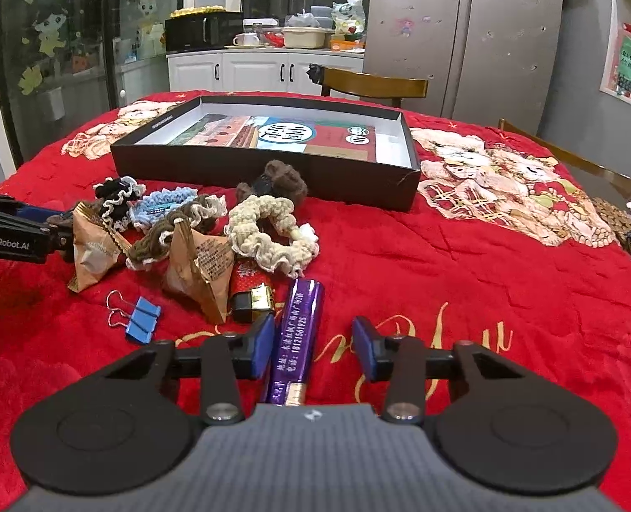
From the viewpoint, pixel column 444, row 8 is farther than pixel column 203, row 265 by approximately 769 millimeters.
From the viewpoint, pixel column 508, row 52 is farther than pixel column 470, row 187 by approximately 668 millimeters.
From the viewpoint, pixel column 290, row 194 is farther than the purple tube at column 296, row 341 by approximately 74 millimeters.
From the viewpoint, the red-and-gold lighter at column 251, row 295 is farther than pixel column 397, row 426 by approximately 119 millimeters.
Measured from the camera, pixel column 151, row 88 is 1779 millimeters away.
